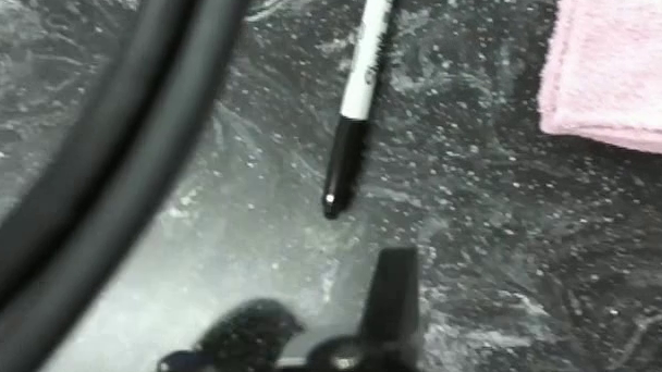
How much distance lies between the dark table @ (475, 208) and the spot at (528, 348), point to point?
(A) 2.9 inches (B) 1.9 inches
(A)

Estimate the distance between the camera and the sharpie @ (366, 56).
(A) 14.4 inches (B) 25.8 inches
(A)

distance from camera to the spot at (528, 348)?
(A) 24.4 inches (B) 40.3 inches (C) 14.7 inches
(C)

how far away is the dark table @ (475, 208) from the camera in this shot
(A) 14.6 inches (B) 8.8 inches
(A)

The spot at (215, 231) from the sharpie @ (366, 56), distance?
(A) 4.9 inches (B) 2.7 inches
(A)

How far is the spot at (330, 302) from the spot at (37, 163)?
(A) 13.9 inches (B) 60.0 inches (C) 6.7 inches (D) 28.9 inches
(C)

